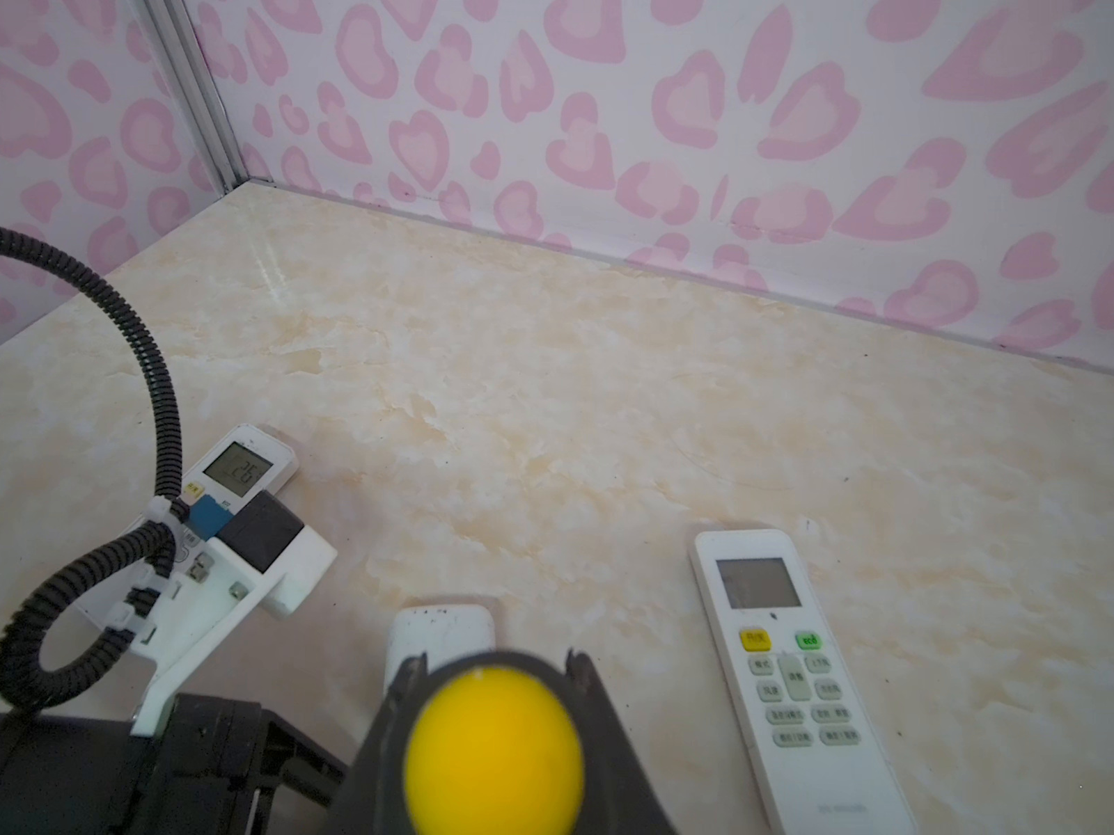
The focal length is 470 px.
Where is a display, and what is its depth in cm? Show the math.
Location: (756, 581)
Edges: (723, 585), (792, 581)
Size in pixels = sqrt((792 - 723)**2 + (585 - 581)**2) = 69 px
True size ~ 3.7 cm
Depth = focal length * true size / size in pixels = 470 * 3.7 / 69 = 25.2 cm
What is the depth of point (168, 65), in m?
0.531
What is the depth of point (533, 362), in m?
0.379
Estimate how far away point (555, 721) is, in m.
0.063
